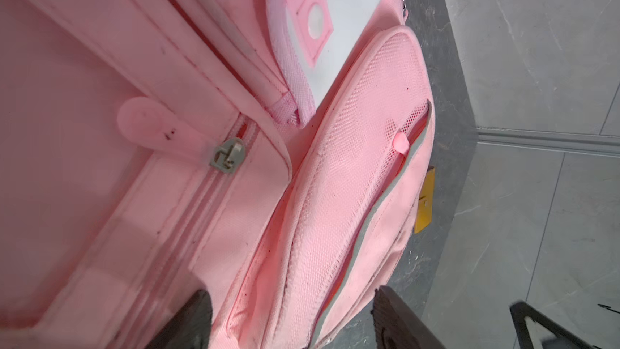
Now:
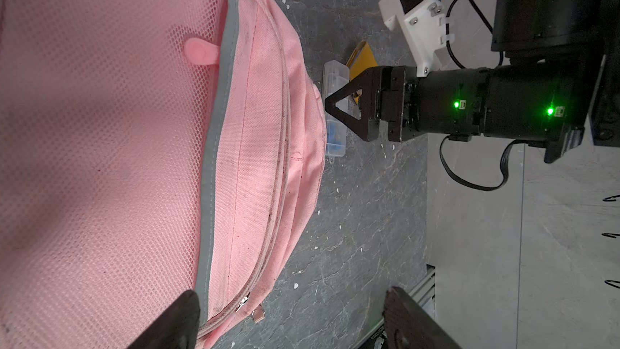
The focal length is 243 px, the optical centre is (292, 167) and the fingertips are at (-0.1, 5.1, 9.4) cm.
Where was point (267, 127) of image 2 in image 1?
[400, 209]
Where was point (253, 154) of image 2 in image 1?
[386, 224]
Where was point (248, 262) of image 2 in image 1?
[344, 308]
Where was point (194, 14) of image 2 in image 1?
[402, 118]
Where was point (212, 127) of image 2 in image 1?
[382, 196]
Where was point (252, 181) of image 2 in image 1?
[375, 244]
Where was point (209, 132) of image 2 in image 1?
[378, 199]
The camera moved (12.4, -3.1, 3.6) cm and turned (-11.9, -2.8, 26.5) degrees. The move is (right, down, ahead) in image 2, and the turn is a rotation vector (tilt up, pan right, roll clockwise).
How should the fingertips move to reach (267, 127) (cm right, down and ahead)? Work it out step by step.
In image 1: (400, 209)
Lens distortion: small
With the camera's turn undone = (400, 209) rotated by (11.9, 2.8, -26.5) degrees = (411, 103)
Disparity in x = 411 − 267 = 144 px
Pixels from centre = 411 − 292 = 119 px
Depth = (focal length × move right − pixels from centre × move ahead) / disparity = (243 × 12.4 − 119 × 3.6) / 144 = (3013.2 − 428.4) / 144 = 2584.8 / 144 = 18.0 cm
Right of the camera ≈ -1.9 cm
Down from the camera ≈ -2.8 cm
Offset = (right, down, depth) − fingertips = (-1.9, -2.8, 18.0) − (-0.1, 5.1, 9.4) = (-1.8, -7.9, 8.6) cm
Would the fingertips close on that exact spot? no
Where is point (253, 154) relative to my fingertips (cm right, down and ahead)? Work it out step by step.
In image 1: (386, 224)
Lens distortion: small
With the camera's turn undone = (386, 224) rotated by (11.9, 2.8, -26.5) degrees = (403, 124)
Disparity in x = 403 − 253 = 150 px
Pixels from centre = 403 − 292 = 111 px
Depth = (focal length × move right − pixels from centre × move ahead) / disparity = (243 × 12.4 − 111 × 3.6) / 150 = (3013.2 − 399.6) / 150 = 2613.6 / 150 = 17.4 cm
Right of the camera = (x − centre x) × depth / focal length = (253 − 292) × 17.4 / 243 = -2.8 cm
Down from the camera = (y − centre y) × depth / focal length = (154 − 167) × 17.4 / 243 = -0.9 cm
Offset = (right, down, depth) − fingertips = (-2.8, -0.9, 17.4) − (-0.1, 5.1, 9.4) = (-2.7, -6.0, 8.0) cm
Would the fingertips close on that exact spot? no
